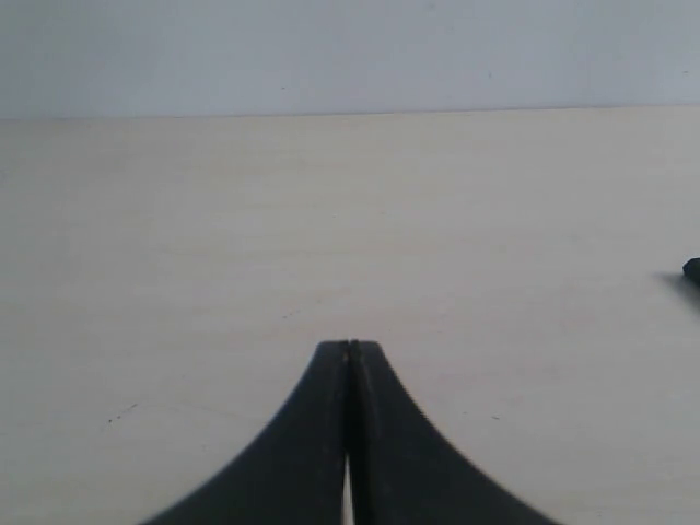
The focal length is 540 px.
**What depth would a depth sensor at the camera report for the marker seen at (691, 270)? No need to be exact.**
About 41 cm.

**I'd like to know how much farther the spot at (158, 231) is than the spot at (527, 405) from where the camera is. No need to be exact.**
About 15 cm.

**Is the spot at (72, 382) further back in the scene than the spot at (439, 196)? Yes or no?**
No.

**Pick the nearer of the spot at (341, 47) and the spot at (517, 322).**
Closer: the spot at (517, 322)

